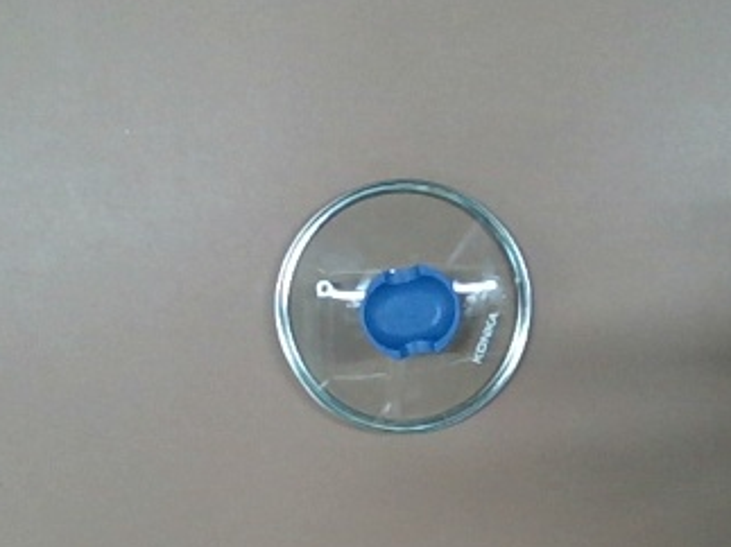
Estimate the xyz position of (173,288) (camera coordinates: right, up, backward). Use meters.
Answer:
(-0.131, -0.011, -0.597)

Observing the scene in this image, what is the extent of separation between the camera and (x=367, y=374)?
1.968 feet

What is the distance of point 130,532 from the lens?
23.54 inches

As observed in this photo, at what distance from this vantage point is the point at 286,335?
59.7 centimetres

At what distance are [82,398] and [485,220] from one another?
30.1 cm

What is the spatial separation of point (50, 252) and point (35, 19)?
154mm

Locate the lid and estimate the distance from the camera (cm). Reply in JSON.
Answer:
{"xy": [401, 306], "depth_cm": 54.5}

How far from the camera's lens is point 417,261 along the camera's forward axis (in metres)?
0.600

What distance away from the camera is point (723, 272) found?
1.984ft

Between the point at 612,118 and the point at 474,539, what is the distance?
0.304m

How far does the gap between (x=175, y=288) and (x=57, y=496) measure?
168 mm

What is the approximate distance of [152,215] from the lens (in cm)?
59.7

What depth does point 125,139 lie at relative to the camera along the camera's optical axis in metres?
0.596

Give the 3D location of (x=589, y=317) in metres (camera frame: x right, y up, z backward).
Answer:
(0.154, -0.031, -0.603)

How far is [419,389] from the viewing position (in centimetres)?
60.1
